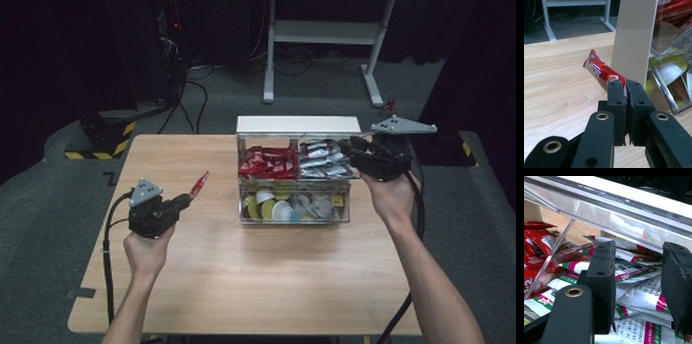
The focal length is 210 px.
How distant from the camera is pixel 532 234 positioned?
0.601ft

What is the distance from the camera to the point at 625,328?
0.162 meters

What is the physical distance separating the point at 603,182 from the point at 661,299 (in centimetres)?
13.2

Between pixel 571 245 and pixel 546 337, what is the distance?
0.512 ft

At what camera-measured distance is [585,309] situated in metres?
0.063

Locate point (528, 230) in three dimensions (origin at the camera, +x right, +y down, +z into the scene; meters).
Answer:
(-0.072, -0.027, 0.199)

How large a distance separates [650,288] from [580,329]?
11.6 cm

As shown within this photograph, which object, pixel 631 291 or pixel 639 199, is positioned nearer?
pixel 631 291

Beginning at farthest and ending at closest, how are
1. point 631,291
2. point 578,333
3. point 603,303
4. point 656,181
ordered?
point 656,181 → point 631,291 → point 603,303 → point 578,333

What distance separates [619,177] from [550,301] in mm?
1711

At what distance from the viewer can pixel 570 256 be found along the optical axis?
0.201 m

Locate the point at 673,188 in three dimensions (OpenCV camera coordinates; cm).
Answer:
(52.8, -57.6, 166.1)

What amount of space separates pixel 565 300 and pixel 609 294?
1.6 centimetres

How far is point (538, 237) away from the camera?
0.180 meters

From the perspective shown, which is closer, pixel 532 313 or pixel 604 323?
pixel 604 323

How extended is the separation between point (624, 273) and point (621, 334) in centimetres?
4.4

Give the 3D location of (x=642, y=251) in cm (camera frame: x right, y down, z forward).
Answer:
(3.0, -0.8, 18.5)

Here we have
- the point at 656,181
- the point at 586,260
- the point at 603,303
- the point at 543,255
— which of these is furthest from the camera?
the point at 656,181

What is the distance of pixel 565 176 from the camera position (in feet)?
0.749

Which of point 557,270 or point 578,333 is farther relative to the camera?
point 557,270

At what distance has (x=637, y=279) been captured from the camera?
0.158 meters

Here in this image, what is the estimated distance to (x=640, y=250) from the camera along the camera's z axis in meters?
0.186

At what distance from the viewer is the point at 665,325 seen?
0.553ft
